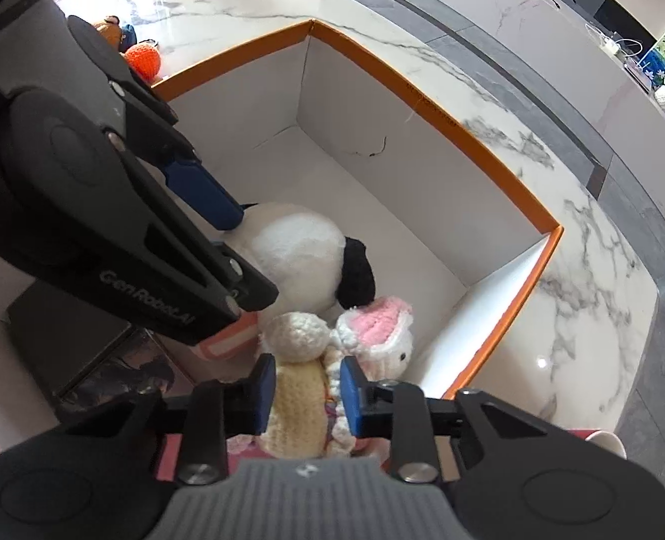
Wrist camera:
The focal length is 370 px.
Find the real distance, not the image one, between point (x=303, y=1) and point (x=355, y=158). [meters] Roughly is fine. ~0.32 m.
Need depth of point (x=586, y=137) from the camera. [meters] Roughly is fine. ~1.17 m.
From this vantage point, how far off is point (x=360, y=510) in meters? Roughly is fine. ~0.05 m.
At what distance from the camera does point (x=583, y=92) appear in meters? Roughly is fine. ~1.15 m.
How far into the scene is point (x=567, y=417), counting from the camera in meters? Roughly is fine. ~0.28 m.
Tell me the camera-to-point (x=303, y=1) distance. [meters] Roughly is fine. ~0.42 m.
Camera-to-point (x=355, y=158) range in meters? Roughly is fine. ~0.29 m.
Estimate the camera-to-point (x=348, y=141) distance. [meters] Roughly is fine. ~0.28 m.
